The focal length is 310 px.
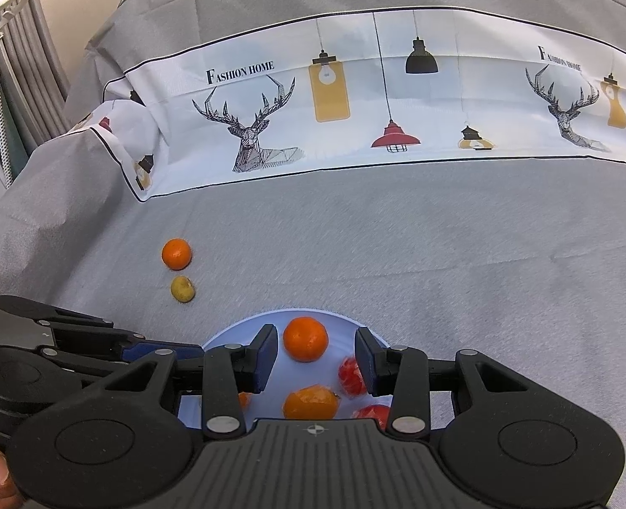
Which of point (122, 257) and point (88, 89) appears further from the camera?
point (88, 89)

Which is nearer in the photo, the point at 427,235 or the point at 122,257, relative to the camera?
the point at 427,235

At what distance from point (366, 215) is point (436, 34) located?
0.360 metres

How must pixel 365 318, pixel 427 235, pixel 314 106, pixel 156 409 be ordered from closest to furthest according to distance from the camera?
pixel 156 409
pixel 365 318
pixel 427 235
pixel 314 106

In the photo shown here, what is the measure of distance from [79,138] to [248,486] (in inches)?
21.52

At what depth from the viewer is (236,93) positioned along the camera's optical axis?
524 millimetres

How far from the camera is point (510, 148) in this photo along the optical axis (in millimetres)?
430

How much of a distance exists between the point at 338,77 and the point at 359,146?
0.136 metres

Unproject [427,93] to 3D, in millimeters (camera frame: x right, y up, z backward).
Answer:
(201, 284, -477)

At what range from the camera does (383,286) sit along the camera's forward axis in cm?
30.8

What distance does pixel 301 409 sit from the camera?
0.677 feet

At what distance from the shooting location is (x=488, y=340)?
239mm

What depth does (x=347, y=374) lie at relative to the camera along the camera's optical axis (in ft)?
0.754

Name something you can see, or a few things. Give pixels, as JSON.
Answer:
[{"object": "white band", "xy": [362, 116]}]

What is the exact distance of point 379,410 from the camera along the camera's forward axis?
0.199 metres

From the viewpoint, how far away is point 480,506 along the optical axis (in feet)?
0.105

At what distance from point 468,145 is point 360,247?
0.286 metres

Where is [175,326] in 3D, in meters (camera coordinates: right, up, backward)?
(-0.151, -0.078, -0.316)
